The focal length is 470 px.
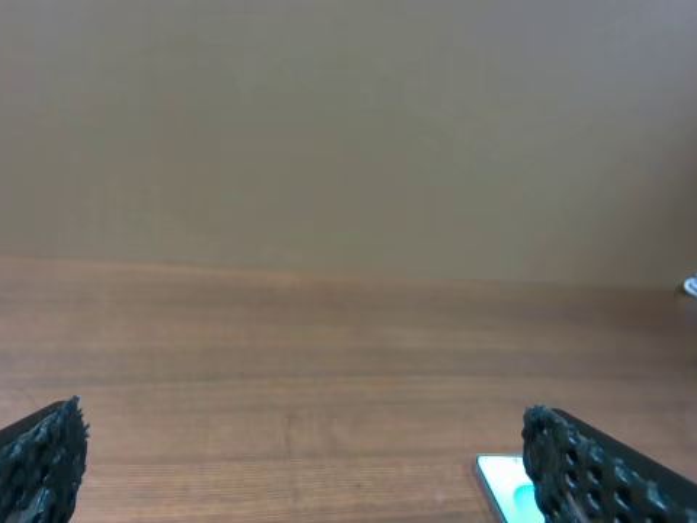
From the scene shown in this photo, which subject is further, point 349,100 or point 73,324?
point 349,100

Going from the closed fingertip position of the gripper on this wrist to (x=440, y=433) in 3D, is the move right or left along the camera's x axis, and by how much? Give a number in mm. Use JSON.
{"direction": "right", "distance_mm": 87}

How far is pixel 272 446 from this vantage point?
0.362 meters

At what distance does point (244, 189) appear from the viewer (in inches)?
23.58

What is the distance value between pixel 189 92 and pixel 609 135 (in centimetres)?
57.9

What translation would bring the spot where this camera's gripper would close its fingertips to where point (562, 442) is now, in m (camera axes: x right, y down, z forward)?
(0.048, -0.001, -0.005)

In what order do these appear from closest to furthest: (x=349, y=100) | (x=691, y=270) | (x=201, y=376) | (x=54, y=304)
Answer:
(x=201, y=376) → (x=54, y=304) → (x=349, y=100) → (x=691, y=270)

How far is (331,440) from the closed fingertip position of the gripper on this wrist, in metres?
0.307

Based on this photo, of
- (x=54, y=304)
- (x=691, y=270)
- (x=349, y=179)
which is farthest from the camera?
(x=691, y=270)

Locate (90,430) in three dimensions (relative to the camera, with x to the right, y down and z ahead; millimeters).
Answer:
(-196, 129, 342)

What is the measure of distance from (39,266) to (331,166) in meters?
0.387

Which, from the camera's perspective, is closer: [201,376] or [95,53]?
[201,376]

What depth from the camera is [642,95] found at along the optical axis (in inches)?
26.80

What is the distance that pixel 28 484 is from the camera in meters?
0.074

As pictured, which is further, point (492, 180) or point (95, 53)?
point (492, 180)

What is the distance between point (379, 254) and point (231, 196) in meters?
0.226

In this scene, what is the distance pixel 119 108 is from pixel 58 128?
74mm

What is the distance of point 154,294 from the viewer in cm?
54.0

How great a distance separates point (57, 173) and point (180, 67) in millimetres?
195

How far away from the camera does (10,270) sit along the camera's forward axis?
53.1cm

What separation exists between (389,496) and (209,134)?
43.8 centimetres

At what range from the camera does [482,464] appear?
1.229 ft

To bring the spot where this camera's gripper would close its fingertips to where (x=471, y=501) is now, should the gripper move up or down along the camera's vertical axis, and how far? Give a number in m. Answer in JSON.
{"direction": "down", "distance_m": 0.143}

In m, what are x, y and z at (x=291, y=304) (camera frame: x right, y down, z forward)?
(-0.071, 0.052, 0.575)

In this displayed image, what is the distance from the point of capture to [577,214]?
74.1cm

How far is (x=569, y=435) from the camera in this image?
87 mm

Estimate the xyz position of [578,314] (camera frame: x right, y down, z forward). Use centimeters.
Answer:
(32.6, 7.5, 69.2)
